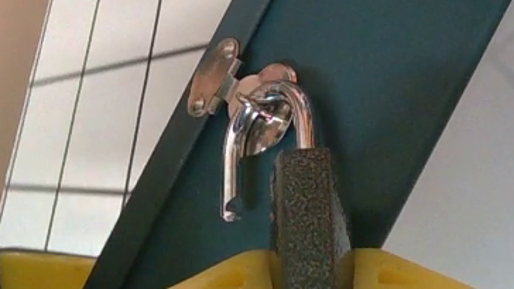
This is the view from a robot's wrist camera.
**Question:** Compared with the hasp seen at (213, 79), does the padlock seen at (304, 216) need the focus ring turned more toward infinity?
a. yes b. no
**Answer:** b. no

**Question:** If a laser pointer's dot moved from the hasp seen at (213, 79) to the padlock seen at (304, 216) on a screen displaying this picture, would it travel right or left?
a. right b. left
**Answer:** a. right

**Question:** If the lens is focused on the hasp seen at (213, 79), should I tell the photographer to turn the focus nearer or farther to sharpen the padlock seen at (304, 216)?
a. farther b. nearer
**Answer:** b. nearer

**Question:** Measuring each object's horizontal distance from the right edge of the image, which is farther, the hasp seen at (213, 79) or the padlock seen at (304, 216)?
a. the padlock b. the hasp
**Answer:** b. the hasp

